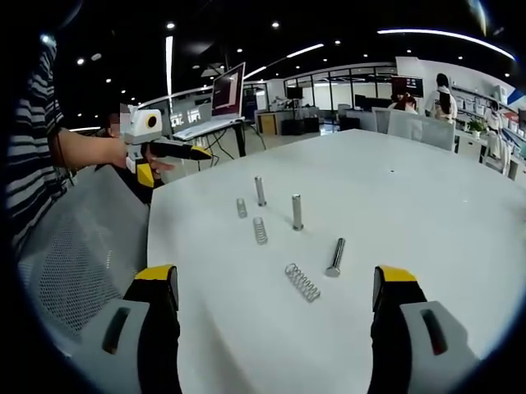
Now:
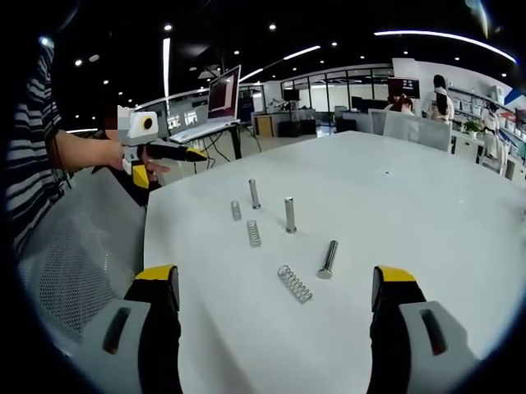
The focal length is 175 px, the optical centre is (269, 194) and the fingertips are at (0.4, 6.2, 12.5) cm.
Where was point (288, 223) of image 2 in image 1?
[295, 221]
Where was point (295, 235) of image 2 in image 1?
[302, 232]
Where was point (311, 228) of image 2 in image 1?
[318, 226]
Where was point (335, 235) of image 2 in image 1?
[342, 233]
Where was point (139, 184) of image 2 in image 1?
[143, 182]
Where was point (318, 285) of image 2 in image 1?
[325, 283]
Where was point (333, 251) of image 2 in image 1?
[340, 249]
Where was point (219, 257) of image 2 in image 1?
[225, 255]
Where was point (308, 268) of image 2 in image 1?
[316, 266]
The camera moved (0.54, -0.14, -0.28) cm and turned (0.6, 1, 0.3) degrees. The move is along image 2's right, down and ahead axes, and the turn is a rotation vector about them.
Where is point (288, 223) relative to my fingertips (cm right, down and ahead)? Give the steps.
Same point in image 1: (295, 221)
Lens distortion: small
With the camera's turn undone = (295, 221) rotated by (-0.6, -1, -0.3) degrees = (292, 223)
Parallax in x = 292 - 288 = 4 px, too small to triangulate
Estimated depth ≈ 26.0 cm
Right of the camera = (x - centre x) × depth / focal length = (288 - 269) × 26.0 / 175 = 2.8 cm
Down from the camera = (y - centre y) × depth / focal length = (223 - 194) × 26.0 / 175 = 4.3 cm
Offset = (right, down, depth) - fingertips = (2.8, 4.3, 26.0) - (0.4, 6.2, 12.5) = (2.4, -1.9, 13.5) cm
Between the fingers? no
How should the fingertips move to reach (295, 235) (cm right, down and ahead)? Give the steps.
Same point in image 1: (302, 232)
Lens distortion: small
With the camera's turn undone = (302, 232) rotated by (-0.6, -1, -0.3) degrees = (299, 234)
Parallax in x = 299 - 295 = 4 px, too small to triangulate
Estimated depth ≈ 25.9 cm
Right of the camera = (x - centre x) × depth / focal length = (295 - 269) × 25.9 / 175 = 3.8 cm
Down from the camera = (y - centre y) × depth / focal length = (235 - 194) × 25.9 / 175 = 6.1 cm
Offset = (right, down, depth) - fingertips = (3.8, 6.1, 25.9) - (0.4, 6.2, 12.5) = (3.4, -0.1, 13.4) cm
Between the fingers? no
